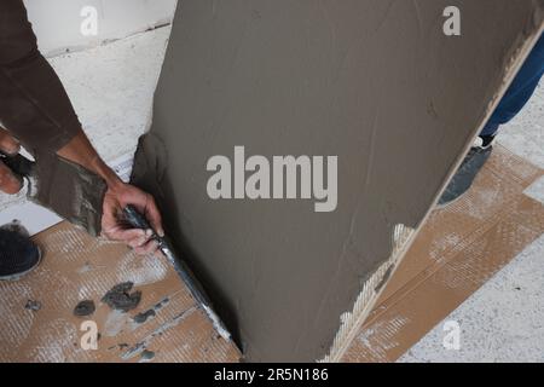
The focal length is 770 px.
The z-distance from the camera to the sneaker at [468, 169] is one hundred fifty-three centimetres.
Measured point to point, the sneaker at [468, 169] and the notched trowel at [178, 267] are sixty-three centimetres apart.
